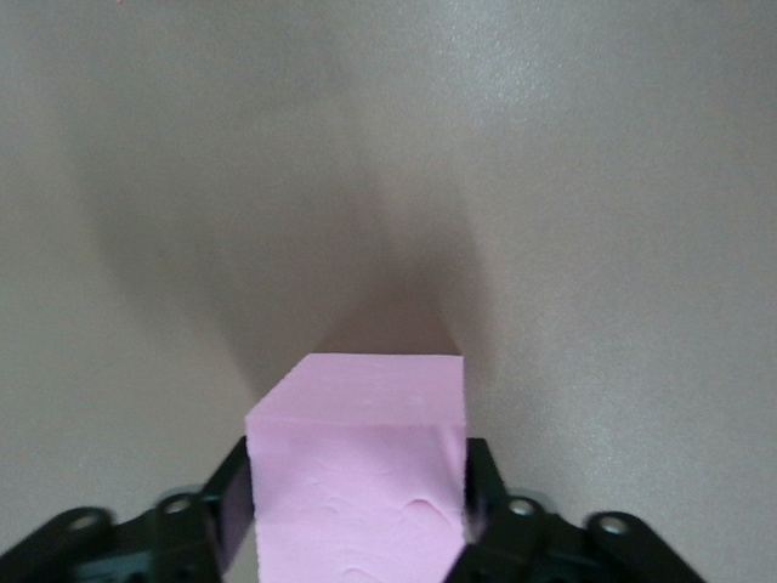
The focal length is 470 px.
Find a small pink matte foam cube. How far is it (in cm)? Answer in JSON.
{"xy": [357, 437], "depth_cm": 12.6}
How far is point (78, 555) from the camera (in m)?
0.095
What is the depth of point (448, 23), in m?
0.160
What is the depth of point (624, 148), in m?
0.161
